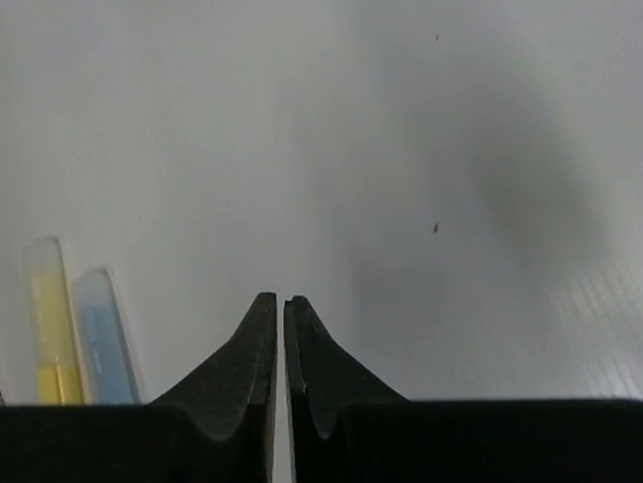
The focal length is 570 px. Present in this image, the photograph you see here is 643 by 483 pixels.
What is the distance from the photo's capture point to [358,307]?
0.881ft

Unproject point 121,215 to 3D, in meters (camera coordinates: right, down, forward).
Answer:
(-0.115, -0.015, 0.316)

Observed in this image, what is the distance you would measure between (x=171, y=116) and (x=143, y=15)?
0.212ft

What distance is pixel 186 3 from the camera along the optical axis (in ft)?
1.003

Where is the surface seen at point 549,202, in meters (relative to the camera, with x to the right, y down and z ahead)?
(0.096, -0.016, 0.242)

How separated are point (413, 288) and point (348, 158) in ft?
0.226

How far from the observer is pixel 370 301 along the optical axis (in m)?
0.267

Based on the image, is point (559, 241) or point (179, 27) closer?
point (559, 241)

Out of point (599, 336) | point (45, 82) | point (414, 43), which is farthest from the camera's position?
point (45, 82)

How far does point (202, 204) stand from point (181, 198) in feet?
0.046

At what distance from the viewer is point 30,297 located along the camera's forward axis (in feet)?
1.075

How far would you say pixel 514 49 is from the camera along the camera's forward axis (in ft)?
0.817

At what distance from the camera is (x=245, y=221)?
290 mm

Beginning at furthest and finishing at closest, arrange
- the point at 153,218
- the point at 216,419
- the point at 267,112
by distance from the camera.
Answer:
the point at 153,218, the point at 267,112, the point at 216,419

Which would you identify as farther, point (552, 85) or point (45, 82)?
point (45, 82)

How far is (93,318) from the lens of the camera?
1.018 ft

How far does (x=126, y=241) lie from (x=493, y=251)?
0.196 m

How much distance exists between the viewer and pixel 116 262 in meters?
0.316

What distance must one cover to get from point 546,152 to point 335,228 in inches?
3.89

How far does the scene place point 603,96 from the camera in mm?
237

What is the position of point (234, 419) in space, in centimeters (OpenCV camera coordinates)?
(-1.1, 2.3, 7.2)

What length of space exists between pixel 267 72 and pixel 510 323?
0.169 m

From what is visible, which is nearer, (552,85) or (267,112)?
(552,85)
